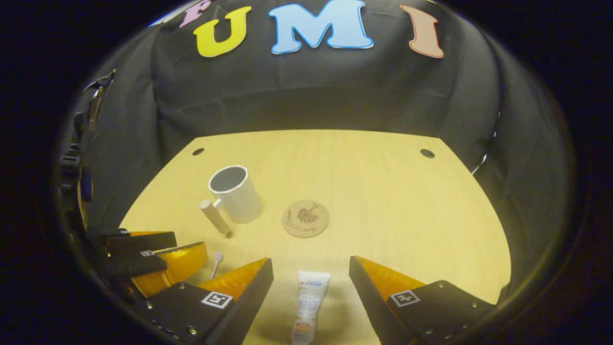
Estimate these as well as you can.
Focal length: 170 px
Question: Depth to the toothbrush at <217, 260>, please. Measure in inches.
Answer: 9.0 inches

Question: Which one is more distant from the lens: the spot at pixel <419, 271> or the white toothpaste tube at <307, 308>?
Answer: the spot at pixel <419, 271>

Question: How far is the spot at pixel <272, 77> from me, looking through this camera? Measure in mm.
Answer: 530 millimeters

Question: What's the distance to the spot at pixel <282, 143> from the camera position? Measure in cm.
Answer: 58.2 centimeters

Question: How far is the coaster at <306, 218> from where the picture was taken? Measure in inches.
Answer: 12.1 inches

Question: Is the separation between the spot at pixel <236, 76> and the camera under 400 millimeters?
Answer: no

